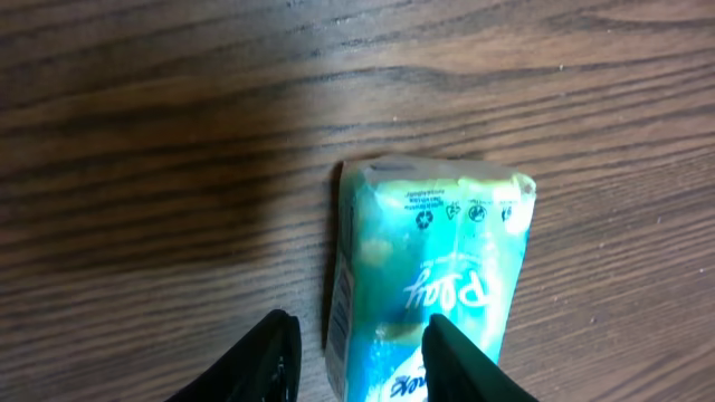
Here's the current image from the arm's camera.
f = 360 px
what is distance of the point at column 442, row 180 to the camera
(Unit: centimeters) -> Approximately 9.1 centimeters
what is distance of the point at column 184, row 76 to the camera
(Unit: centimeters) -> Approximately 9.1 centimeters
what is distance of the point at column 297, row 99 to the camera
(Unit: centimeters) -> Approximately 9.9 centimeters
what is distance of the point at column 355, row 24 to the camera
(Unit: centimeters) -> Approximately 9.7 centimeters
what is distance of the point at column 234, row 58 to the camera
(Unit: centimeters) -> Approximately 9.2 centimeters
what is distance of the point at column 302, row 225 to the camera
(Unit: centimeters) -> Approximately 11.1 centimeters
